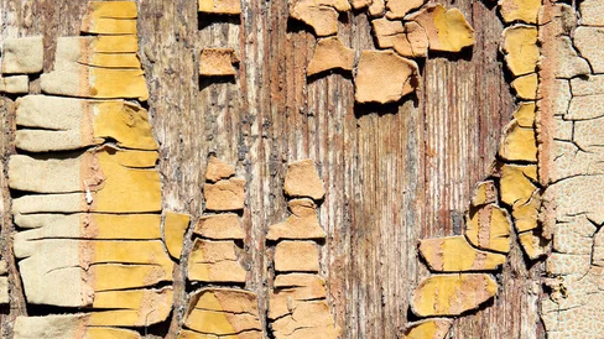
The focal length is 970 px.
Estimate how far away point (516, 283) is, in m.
0.26
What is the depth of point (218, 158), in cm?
26.2
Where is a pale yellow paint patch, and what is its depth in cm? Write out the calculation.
Position in the image: (452, 295)
Endpoints: (410, 302), (496, 285)
Span in pixels = √((496 − 410)² + (302 − 285)²) = 88 px
Physical span ≈ 2.4 cm
Distance from the camera = focal length × physical span / span in pixels = 970 × 2.4 / 88 = 26.5 cm
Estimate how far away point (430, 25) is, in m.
0.26
